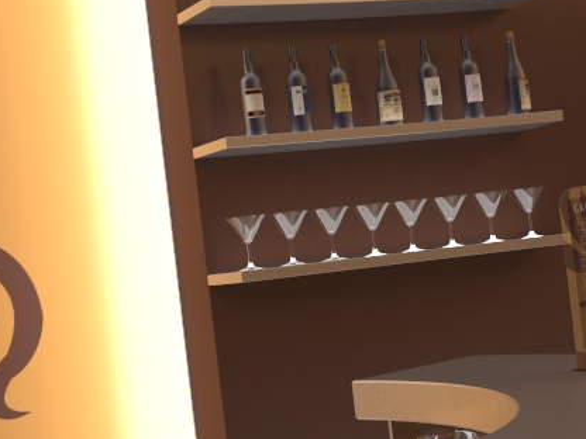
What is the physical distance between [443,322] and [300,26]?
115 centimetres

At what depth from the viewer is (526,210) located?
451cm

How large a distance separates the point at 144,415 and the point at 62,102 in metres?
1.25

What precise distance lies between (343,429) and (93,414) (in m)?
0.98

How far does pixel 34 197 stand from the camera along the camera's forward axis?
4588mm

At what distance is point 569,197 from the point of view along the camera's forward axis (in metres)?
2.92

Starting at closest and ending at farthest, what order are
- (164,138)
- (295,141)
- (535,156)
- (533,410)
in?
(533,410), (295,141), (535,156), (164,138)

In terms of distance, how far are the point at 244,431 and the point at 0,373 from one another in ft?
3.15

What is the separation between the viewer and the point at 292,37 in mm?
4334

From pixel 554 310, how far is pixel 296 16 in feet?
4.68

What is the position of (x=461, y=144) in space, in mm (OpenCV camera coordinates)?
(593, -266, 4567)

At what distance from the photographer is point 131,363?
4.76 m

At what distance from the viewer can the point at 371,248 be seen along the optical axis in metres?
4.40

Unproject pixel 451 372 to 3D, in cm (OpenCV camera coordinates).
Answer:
(39, 38, 318)

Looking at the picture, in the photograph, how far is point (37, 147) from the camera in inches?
182

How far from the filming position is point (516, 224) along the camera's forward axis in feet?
15.2

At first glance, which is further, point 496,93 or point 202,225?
point 496,93

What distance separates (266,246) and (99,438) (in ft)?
3.49

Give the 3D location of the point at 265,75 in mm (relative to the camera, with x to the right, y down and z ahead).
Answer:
(-96, -488, 4276)

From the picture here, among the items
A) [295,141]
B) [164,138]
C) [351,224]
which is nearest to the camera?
[295,141]

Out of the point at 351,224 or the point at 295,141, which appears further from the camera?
the point at 351,224

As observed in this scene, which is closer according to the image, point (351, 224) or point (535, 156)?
point (351, 224)

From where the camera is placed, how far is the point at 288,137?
401 centimetres
